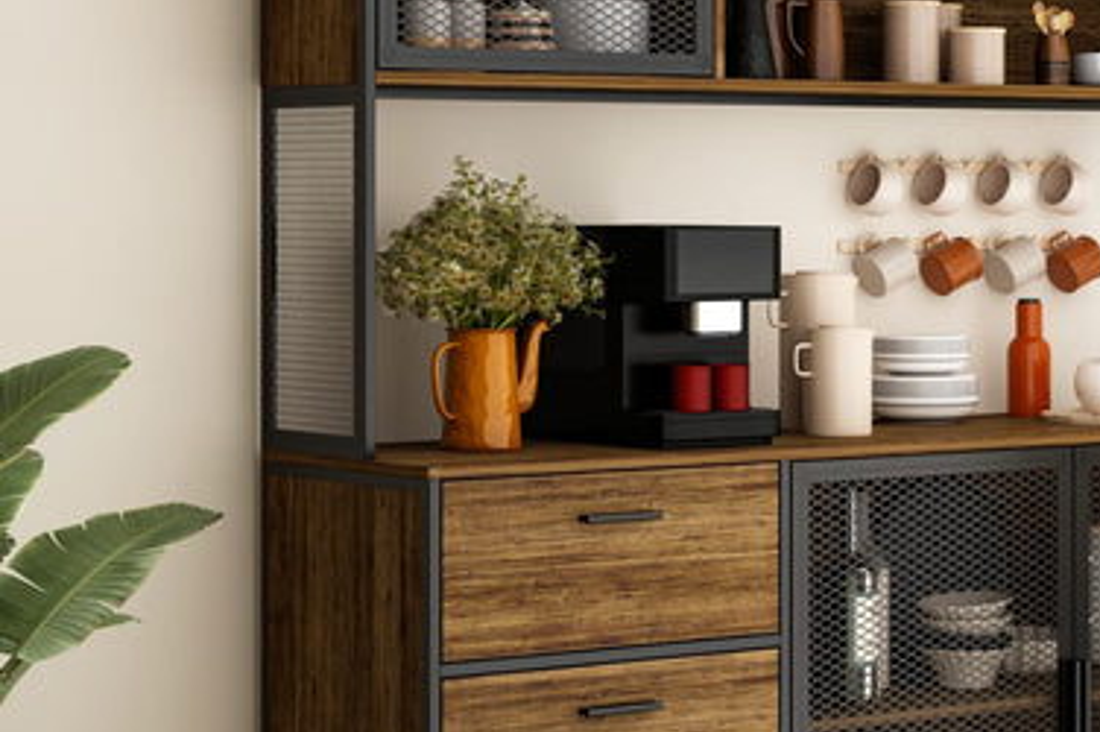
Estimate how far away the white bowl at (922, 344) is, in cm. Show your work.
Edges: (873, 346), (970, 346)
Real size: about 15.1 cm
Size in the image = 970 - 873 = 97 px
Focal length: about 2900 px
Depth = focal length * real size / size in the image = 2900 * 15.1 / 97 = 451.4 cm
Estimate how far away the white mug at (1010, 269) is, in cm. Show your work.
Edges: (984, 264), (1044, 264)
Real size: about 10.0 cm
Size in the image = 1044 - 984 = 60 px
Depth = focal length * real size / size in the image = 2900 * 10.0 / 60 = 483.3 cm
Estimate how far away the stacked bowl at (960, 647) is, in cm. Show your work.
Edges: (969, 589), (969, 693)
Real size: about 15.2 cm
Size in the image = 693 - 589 = 104 px
Depth = focal length * real size / size in the image = 2900 * 15.2 / 104 = 423.8 cm
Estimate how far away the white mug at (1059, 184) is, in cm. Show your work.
Edges: (1062, 154), (1062, 214)
Real size: about 9.9 cm
Size in the image = 214 - 154 = 60 px
Depth = focal length * real size / size in the image = 2900 * 9.9 / 60 = 478.5 cm
